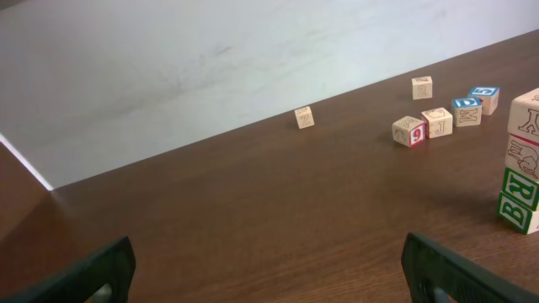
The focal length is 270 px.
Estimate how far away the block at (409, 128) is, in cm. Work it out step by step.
Physical size ≈ 3.7 cm
Edges: (405, 143), (413, 118)
Size in the image = √((413 - 405)² + (143 - 118)²) = 26 px
Depth = focal length · physical size / size in the image = 270 · 3.7 / 26 = 38.4 cm
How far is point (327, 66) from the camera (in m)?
0.588
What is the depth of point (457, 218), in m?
0.264
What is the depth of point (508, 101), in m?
0.389
